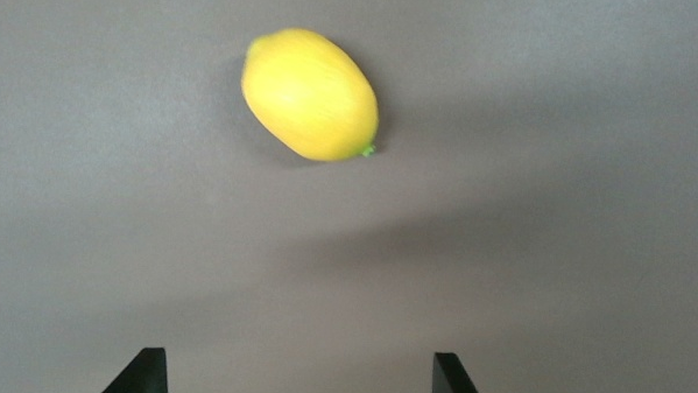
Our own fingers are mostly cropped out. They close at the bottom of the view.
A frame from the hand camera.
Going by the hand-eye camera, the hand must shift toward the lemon up.
